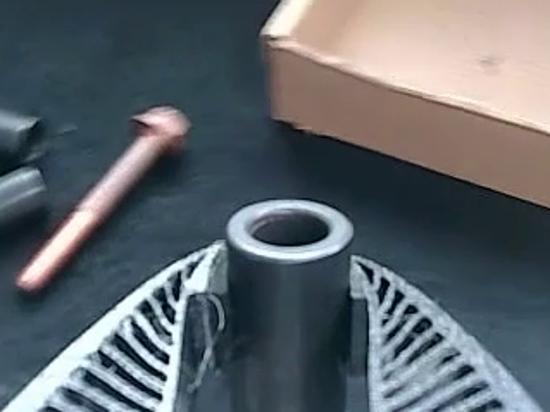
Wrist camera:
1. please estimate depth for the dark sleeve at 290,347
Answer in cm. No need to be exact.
12 cm
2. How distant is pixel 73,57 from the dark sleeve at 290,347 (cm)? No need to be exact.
25 cm
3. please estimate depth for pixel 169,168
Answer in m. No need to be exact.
0.30 m
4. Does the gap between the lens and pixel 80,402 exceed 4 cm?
Yes
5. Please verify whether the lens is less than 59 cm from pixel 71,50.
Yes
